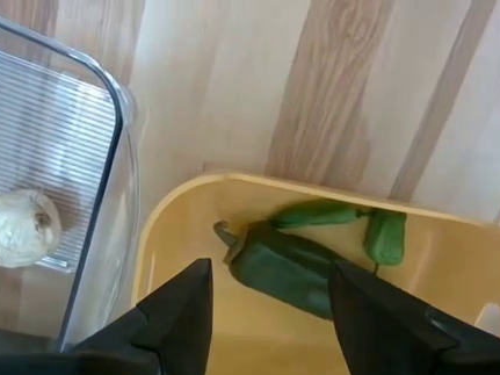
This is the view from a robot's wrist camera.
In this wrist-camera shot, is the white garlic to the right or the left of the yellow bin @ 442,237?
left
Is it true that advancing the gripper 30 cm would make its fingertips overshoot the yellow bin @ 442,237?
yes
